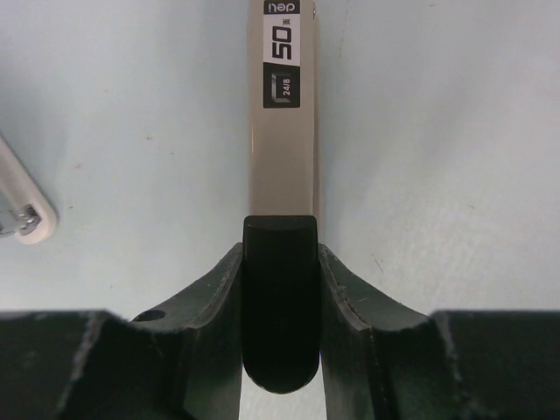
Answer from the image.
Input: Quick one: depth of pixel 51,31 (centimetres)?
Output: 19.4
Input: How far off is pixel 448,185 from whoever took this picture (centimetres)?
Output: 17.0
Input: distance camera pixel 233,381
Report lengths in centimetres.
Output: 10.8
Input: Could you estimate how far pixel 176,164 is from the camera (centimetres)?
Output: 19.5
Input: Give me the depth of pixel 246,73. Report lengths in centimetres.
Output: 17.8
